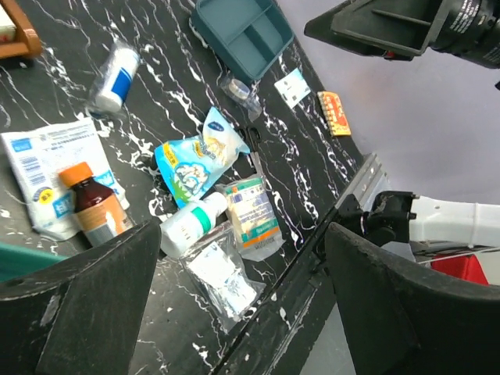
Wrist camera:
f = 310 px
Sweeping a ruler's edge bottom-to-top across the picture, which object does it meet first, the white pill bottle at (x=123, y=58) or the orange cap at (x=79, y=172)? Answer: the orange cap
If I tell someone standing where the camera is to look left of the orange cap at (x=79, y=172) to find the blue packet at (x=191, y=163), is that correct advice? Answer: no
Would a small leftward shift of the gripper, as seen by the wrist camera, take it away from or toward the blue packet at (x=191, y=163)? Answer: toward
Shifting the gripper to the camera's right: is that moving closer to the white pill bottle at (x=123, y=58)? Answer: no
